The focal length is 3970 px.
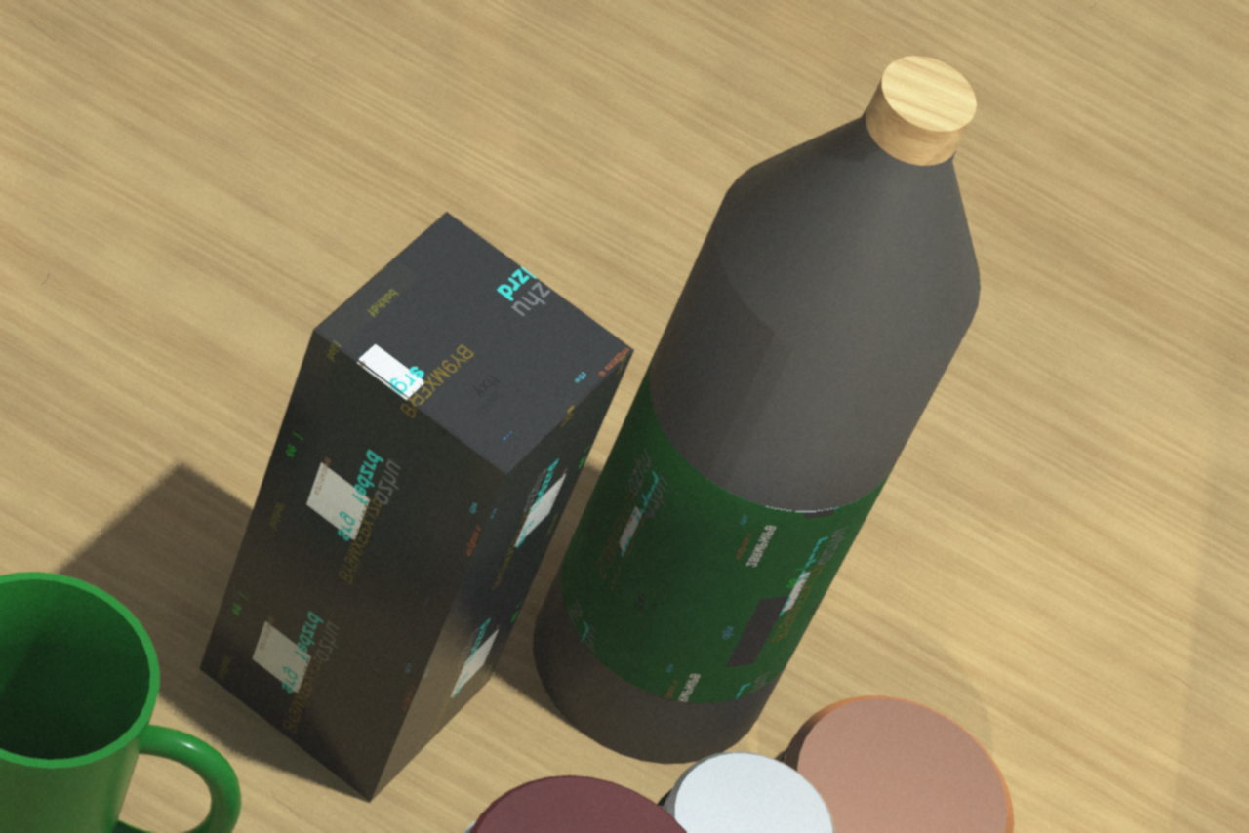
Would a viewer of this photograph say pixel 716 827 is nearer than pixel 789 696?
Yes

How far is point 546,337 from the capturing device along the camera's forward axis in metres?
1.254

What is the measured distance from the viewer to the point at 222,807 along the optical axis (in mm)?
1266

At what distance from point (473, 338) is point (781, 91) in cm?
41.1

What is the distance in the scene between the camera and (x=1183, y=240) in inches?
64.42

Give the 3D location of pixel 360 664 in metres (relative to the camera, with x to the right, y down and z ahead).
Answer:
(-0.088, 0.083, 1.320)

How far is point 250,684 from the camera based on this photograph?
1.364 meters

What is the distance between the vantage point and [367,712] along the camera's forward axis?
4.374ft

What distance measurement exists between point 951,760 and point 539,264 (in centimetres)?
27.0

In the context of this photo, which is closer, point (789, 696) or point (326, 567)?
point (326, 567)

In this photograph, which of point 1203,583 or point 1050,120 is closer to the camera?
point 1203,583

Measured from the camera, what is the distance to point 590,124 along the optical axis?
5.203ft

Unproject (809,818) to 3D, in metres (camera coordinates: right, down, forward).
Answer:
(0.059, 0.129, 1.272)

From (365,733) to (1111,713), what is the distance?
300mm

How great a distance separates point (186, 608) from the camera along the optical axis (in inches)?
54.81

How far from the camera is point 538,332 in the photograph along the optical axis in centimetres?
125.4

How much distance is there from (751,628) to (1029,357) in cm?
27.5
